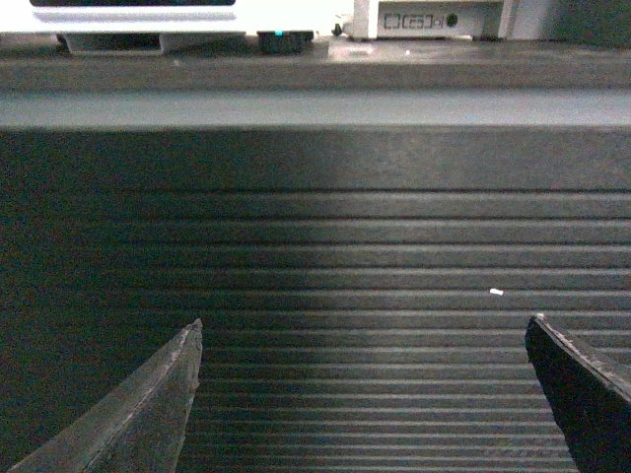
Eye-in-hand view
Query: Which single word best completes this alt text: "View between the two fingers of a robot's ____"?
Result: Gripper
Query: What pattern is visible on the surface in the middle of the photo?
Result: Parallel horizontal lines run across the surface.
Query: Report the depth value at the scale at (129, 24). In cm, please. Digits only.
Result: 27.2
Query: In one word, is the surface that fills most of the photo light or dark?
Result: Dark
Query: What distance separates the point at (200, 123) from the camera? In cm, please. Digits only.
Result: 27.7
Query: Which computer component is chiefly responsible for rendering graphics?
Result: The graphics processing unit
Query: What is the Euclidean distance between the point at (39, 210) and the scale at (129, 24)? In cm, please. Digits only.
Result: 15.0
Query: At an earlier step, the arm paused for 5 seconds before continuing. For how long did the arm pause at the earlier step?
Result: 5 seconds
